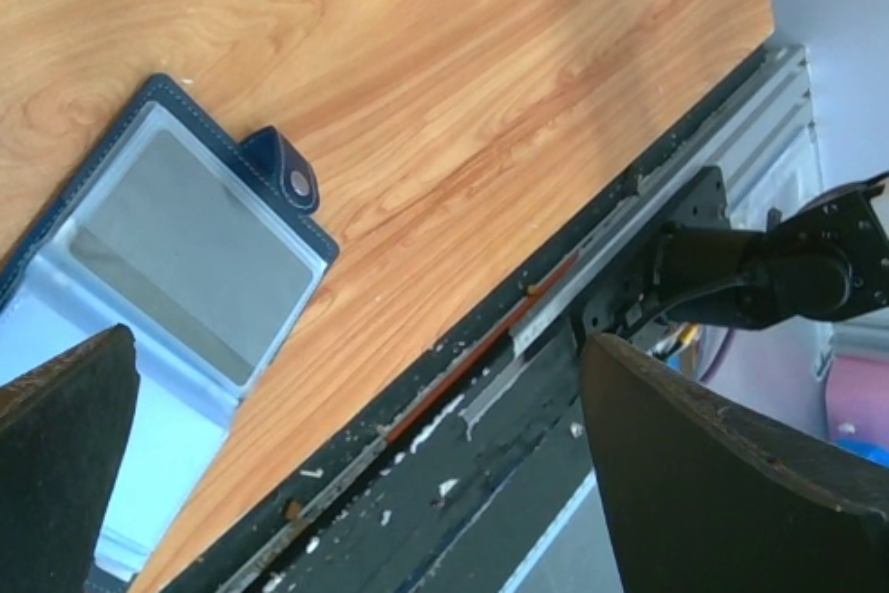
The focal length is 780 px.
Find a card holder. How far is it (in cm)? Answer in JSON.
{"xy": [177, 248], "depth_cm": 27.1}
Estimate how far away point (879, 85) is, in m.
0.659
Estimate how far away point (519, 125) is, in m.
0.412
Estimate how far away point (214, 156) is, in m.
0.280
